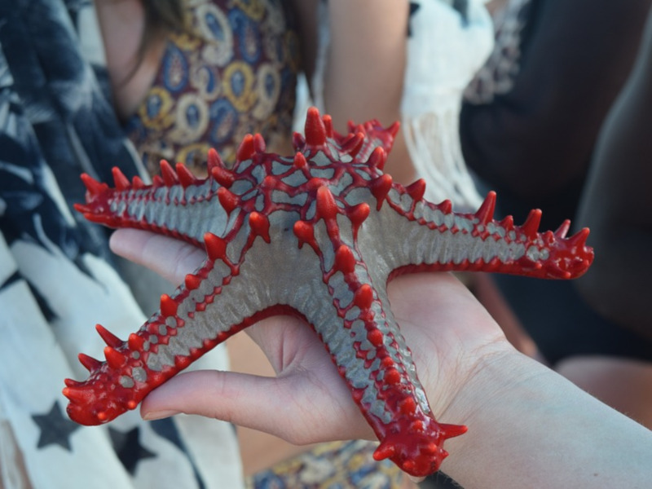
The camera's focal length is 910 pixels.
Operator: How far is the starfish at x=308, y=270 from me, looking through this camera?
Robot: around 40 cm
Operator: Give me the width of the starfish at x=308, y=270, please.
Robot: around 22 cm
